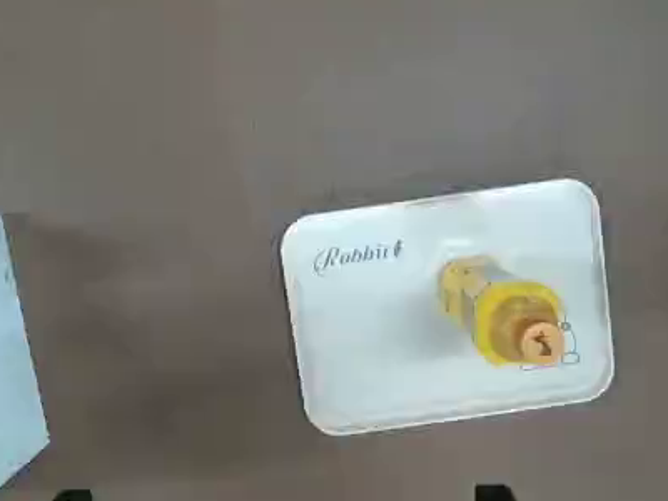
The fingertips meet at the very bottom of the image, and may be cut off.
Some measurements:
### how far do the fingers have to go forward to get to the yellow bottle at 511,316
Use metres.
approximately 0.293 metres

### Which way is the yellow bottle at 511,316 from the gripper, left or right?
right

